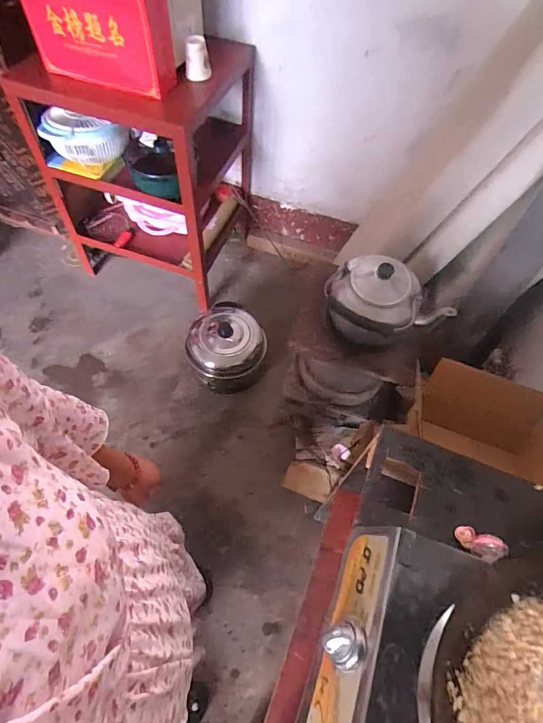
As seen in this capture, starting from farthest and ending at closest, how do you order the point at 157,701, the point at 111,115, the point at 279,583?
the point at 279,583
the point at 111,115
the point at 157,701

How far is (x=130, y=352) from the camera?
166.6 cm

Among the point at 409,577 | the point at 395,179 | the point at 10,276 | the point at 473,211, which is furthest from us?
the point at 10,276

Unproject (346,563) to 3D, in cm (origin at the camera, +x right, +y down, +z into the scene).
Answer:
(10.2, 27.6, 57.1)

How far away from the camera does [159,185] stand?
1.279 m

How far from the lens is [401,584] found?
50.9 centimetres

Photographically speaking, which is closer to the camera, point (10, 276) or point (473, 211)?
point (473, 211)

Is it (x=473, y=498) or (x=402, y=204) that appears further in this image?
(x=402, y=204)

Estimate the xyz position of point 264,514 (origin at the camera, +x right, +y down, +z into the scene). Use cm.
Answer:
(-2.4, 50.1, 136.0)

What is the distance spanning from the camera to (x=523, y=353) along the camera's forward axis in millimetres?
1197

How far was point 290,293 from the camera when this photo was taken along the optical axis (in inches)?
67.36

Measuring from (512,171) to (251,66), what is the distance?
780mm

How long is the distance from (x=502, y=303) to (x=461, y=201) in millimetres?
280

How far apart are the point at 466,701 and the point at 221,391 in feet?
3.957

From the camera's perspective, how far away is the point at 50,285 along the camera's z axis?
174.7 centimetres

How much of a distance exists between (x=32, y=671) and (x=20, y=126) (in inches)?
60.38

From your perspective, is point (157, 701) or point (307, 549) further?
point (307, 549)

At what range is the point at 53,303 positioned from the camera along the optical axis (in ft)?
5.675

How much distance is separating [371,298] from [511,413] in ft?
1.399

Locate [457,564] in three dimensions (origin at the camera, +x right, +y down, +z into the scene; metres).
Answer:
(0.223, 0.244, 0.502)

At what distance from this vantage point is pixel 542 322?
113.5cm

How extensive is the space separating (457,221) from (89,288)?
4.678 ft

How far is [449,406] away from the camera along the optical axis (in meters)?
1.014
